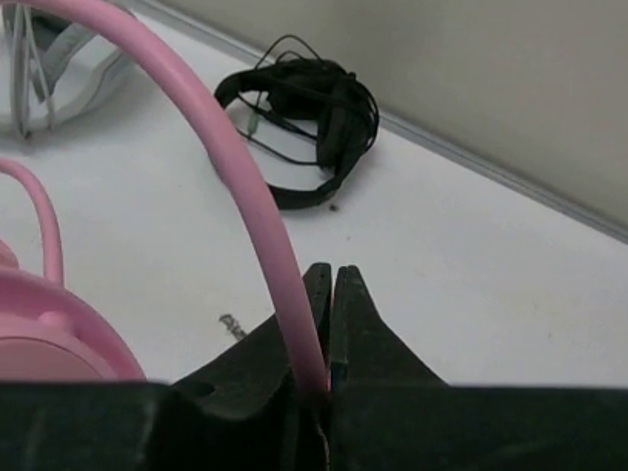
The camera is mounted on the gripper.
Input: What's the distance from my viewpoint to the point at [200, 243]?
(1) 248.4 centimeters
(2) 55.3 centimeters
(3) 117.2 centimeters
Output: (2)
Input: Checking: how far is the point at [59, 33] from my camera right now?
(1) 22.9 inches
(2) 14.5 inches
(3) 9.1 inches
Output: (1)
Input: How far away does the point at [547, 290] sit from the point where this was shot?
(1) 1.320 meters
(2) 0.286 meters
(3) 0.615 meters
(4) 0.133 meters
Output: (3)
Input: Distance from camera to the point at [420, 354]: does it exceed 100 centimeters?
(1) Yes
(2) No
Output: (2)
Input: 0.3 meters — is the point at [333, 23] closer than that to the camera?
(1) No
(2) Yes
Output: (1)
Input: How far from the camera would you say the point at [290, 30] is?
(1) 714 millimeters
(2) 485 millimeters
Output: (1)
